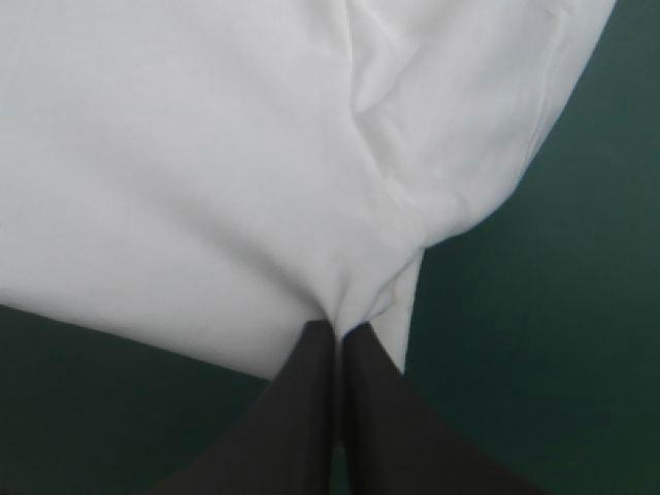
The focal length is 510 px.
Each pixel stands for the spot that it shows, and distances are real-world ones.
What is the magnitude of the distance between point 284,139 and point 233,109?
21mm

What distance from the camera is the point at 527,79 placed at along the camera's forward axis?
17.3cm

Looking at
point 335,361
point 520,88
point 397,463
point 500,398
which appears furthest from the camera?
point 500,398

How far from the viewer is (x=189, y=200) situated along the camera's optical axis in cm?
18.0

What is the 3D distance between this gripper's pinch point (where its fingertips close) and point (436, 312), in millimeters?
95

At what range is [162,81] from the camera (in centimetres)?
18.4

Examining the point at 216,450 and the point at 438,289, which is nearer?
the point at 216,450

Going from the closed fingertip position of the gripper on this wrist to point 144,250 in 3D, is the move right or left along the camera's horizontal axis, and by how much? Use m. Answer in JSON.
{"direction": "left", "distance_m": 0.067}

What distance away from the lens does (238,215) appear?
17.8 centimetres

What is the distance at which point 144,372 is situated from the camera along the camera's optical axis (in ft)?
0.77

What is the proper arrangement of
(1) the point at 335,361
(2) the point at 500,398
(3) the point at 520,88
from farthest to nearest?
(2) the point at 500,398, (3) the point at 520,88, (1) the point at 335,361

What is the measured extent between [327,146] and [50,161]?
3.92 inches

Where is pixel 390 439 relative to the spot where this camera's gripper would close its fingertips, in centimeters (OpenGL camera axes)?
(0.7, 0.2, 5.0)

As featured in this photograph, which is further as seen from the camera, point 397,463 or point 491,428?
point 491,428

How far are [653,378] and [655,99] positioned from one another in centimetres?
10.6

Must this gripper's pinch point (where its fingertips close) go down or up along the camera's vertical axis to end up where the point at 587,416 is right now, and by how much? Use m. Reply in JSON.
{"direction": "down", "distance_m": 0.045}

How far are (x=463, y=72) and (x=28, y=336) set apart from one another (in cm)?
22.3

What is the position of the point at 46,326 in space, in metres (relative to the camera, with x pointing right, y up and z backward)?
(-0.129, -0.047, -0.236)

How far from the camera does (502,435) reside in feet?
0.70

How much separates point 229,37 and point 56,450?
0.708 feet

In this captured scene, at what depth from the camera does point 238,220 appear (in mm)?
178

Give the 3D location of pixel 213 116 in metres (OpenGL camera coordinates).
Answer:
(-0.041, 0.039, -0.183)

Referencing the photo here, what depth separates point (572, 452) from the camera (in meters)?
0.21

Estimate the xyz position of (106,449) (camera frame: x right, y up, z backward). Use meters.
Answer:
(-0.108, -0.110, -0.250)

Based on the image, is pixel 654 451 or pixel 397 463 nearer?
pixel 397 463

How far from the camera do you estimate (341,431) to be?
116 mm

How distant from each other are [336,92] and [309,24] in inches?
1.02
